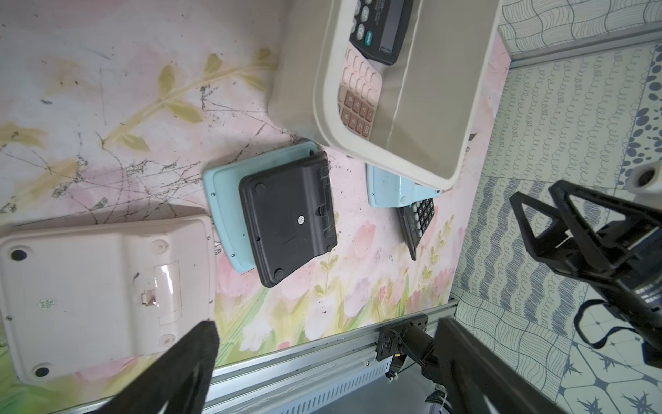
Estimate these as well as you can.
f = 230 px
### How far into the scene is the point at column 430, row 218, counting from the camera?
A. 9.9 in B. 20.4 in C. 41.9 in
B

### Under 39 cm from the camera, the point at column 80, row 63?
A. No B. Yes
B

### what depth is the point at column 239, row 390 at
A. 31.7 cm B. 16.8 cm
A

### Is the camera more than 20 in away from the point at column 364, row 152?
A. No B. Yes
A

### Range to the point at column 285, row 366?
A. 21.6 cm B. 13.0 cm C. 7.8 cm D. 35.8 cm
D

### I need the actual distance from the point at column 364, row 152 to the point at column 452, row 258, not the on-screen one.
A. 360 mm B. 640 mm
B

